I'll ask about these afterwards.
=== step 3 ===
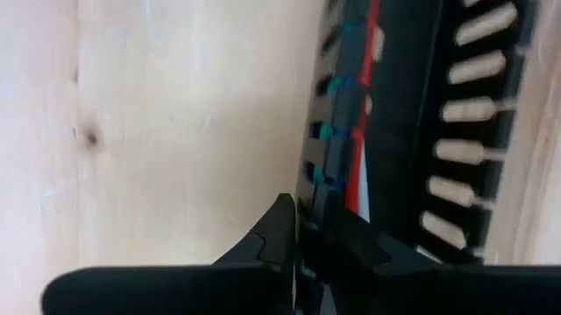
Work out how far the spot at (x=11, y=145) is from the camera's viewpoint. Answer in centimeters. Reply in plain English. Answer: About 11.2 cm.
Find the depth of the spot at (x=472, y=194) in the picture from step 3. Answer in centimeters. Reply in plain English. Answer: Depth: 11.1 cm.
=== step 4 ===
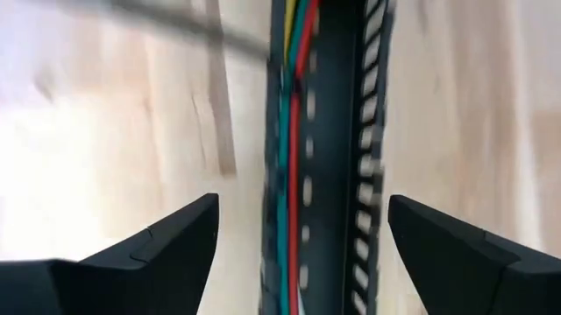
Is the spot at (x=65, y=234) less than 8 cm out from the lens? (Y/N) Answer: N
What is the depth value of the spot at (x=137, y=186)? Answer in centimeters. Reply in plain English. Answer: Its depth is about 15.5 cm.
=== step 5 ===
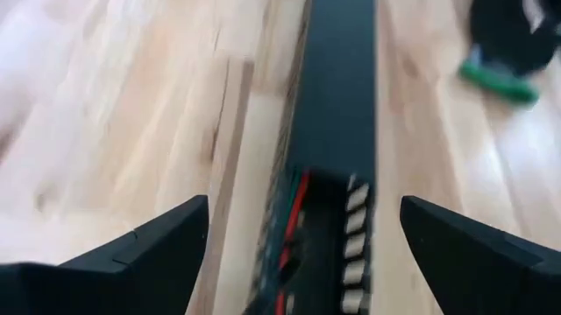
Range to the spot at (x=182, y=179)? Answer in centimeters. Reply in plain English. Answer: The spot at (x=182, y=179) sits about 17.4 cm away.
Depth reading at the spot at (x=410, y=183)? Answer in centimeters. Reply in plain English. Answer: The depth is 21.1 cm.
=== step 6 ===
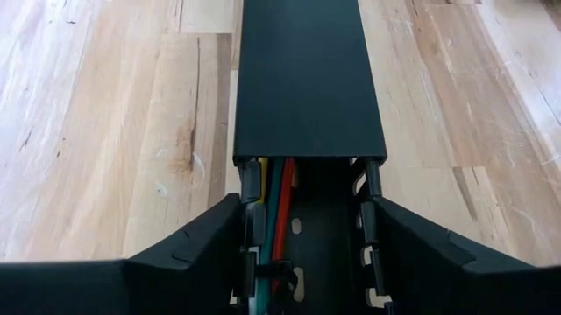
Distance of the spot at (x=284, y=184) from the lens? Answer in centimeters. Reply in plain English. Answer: About 11.1 cm from the camera.
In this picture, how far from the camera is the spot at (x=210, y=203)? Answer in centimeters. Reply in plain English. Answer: Around 13.3 cm.
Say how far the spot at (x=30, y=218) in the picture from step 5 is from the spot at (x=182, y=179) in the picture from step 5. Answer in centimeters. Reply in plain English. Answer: Roughly 7.7 cm.
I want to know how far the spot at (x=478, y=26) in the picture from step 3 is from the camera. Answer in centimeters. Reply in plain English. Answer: Depth: 11.2 cm.
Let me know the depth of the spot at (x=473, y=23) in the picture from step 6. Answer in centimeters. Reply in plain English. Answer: It's roughly 19.4 cm from the lens.
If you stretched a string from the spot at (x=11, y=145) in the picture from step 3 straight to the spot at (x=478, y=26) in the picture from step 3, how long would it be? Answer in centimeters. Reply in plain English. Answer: 19.3 cm
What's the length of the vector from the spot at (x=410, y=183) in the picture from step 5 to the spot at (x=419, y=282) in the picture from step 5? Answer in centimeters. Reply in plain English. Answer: About 6.9 cm, straight-line.
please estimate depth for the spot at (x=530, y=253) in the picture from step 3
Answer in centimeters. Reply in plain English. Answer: It's 13.4 cm away.
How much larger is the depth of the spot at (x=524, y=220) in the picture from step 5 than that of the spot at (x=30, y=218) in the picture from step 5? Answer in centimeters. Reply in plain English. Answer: About 7.5 cm.
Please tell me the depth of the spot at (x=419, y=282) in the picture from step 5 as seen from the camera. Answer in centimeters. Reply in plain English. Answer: I'd say 17.9 cm.
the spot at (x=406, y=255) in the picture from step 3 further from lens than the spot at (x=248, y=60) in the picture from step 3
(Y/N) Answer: N
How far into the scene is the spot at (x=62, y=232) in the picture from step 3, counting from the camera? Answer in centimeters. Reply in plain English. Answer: Approximately 11.7 cm.
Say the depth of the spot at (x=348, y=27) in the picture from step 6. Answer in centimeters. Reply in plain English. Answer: It's about 12.1 cm away.
